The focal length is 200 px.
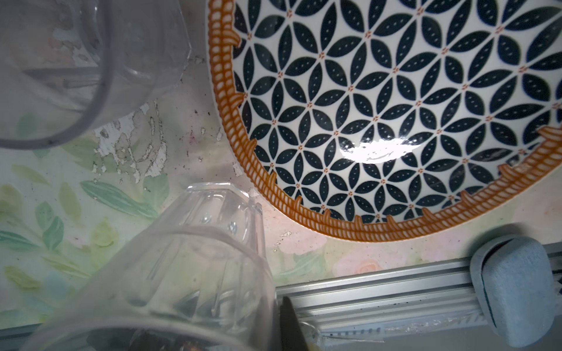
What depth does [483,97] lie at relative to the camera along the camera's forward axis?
0.12 metres

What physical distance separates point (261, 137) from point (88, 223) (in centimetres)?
19.0

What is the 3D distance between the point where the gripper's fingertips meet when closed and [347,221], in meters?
0.08

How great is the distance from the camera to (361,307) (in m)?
0.26

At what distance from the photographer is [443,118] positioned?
12.9 centimetres

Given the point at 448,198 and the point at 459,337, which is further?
the point at 459,337

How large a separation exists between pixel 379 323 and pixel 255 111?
308 mm

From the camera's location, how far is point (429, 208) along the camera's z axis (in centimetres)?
14.1

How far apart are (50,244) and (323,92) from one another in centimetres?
29.0

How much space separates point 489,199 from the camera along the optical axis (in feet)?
0.42

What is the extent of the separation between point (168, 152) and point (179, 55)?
0.216 ft

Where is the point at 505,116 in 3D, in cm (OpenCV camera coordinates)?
(14.2, -4.3, 12.1)

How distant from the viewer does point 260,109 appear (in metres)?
0.12

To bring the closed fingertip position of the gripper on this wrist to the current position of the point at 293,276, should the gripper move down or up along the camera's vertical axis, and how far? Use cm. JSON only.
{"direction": "down", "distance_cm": 4.0}

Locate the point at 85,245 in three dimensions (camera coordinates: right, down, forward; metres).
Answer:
(-0.192, 0.051, 0.202)

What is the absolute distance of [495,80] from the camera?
0.383 feet

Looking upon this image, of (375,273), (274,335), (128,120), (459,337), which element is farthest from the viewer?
(459,337)

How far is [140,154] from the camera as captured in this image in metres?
0.16

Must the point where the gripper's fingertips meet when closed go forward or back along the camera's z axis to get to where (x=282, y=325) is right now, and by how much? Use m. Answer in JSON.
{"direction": "back", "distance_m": 0.019}

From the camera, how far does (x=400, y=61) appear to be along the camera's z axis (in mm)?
116

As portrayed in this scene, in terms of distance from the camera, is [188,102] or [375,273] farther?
[375,273]

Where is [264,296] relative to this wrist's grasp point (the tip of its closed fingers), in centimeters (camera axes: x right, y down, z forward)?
(-0.5, 0.7, 2.3)

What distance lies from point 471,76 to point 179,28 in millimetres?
179

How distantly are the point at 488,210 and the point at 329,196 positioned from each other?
0.330 ft

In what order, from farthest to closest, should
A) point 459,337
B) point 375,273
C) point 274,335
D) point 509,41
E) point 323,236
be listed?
1. point 459,337
2. point 375,273
3. point 323,236
4. point 509,41
5. point 274,335

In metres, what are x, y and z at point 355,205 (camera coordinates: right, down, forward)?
(0.063, 0.010, 0.152)

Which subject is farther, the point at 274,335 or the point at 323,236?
the point at 323,236
